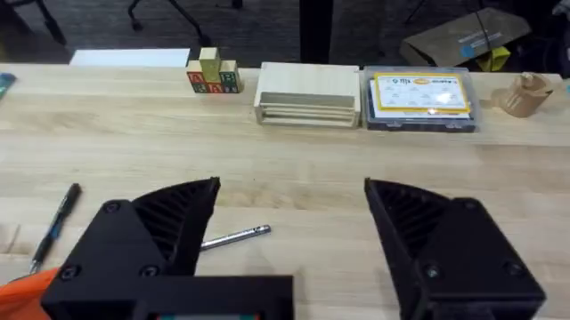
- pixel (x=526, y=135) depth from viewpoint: 57 cm
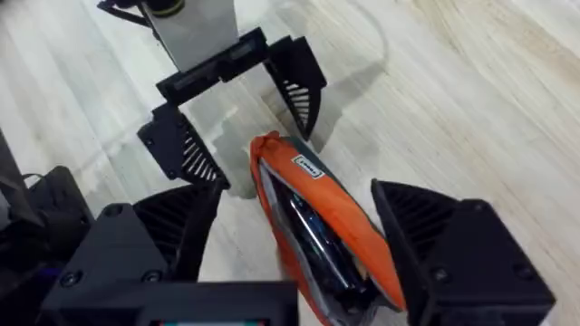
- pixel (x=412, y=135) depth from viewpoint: 40 cm
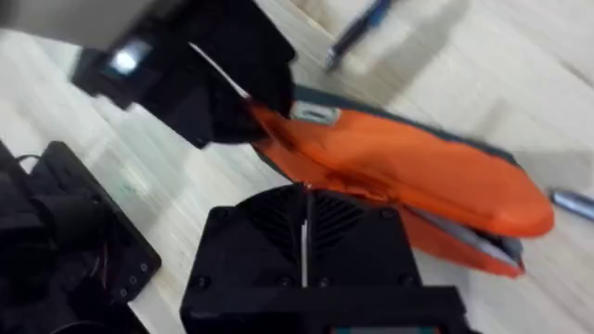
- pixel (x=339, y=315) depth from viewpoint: 10 cm
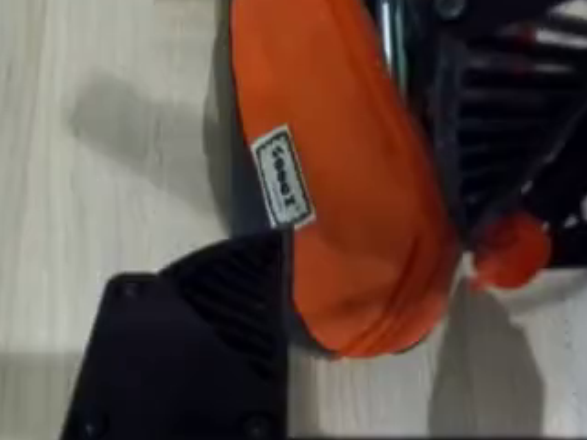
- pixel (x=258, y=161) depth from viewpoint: 26 cm
